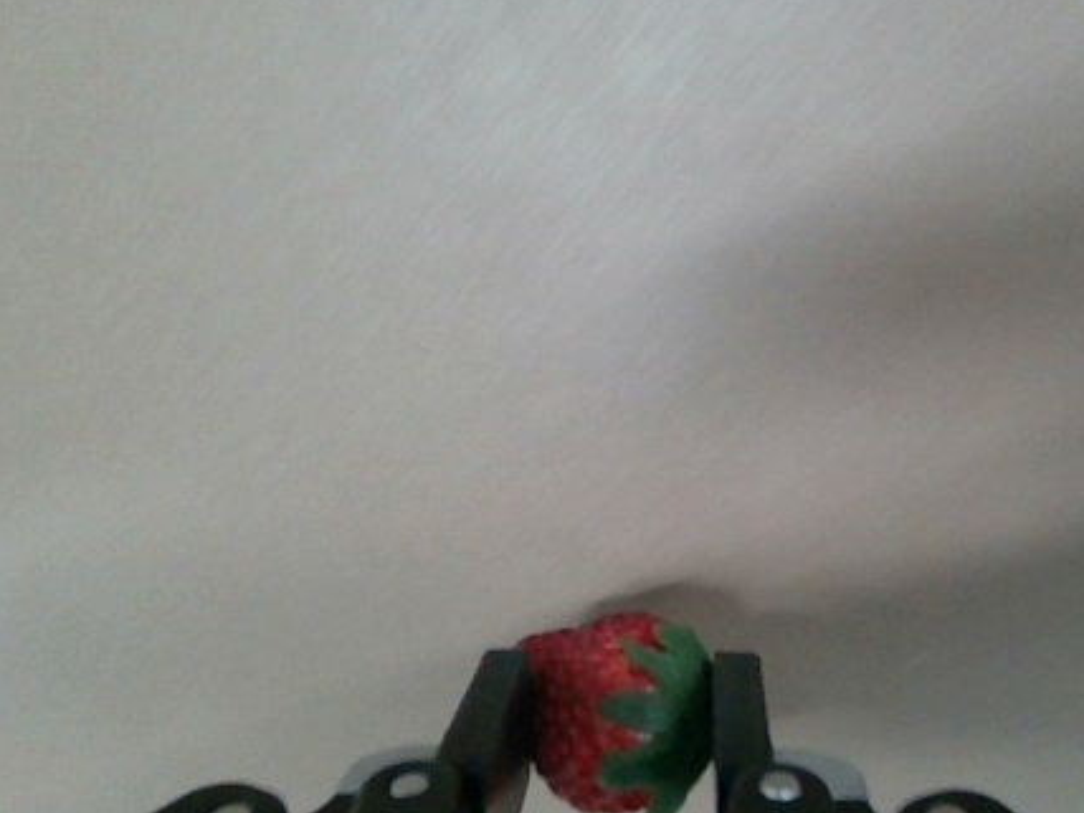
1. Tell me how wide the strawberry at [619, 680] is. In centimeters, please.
2.7 centimeters
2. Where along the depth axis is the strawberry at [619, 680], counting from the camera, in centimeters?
14.3 centimeters
